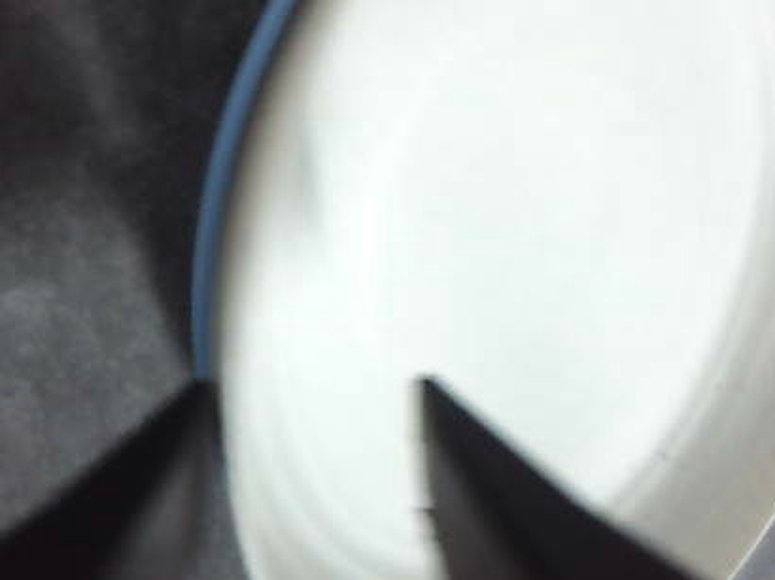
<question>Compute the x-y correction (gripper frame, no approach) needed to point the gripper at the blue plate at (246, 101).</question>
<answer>Left by 0.5 in, up by 1.4 in</answer>
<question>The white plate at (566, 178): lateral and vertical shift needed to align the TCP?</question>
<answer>Right by 2.1 in, up by 0.4 in</answer>
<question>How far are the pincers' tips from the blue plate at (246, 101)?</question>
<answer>2.1 in</answer>
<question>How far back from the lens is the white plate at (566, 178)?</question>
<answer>7.2 in</answer>
